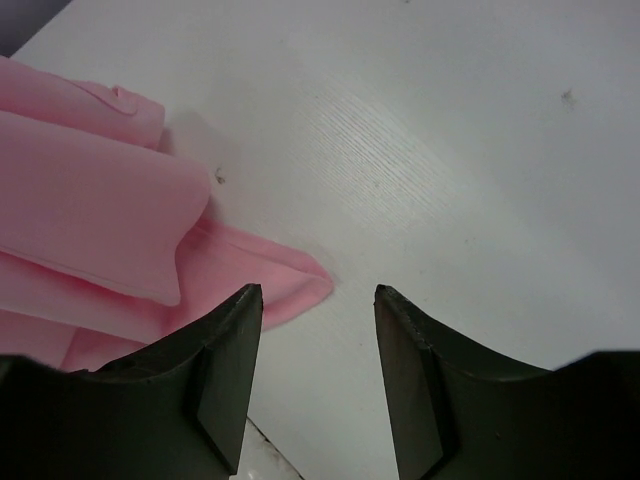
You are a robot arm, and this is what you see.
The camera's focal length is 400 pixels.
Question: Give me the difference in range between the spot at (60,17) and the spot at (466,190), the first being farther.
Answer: Approx. 0.070 m.

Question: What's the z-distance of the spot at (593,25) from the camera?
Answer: Approx. 0.394 m.

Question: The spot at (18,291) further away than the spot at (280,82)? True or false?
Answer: False.

